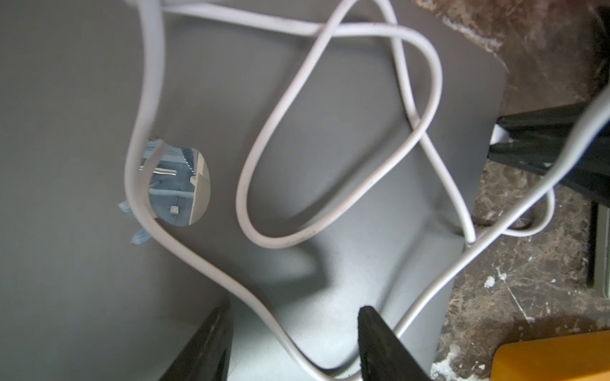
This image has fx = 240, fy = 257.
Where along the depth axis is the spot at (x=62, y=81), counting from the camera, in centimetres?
7.1
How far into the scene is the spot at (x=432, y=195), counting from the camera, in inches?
5.0
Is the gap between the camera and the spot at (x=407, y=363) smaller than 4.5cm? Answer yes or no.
no
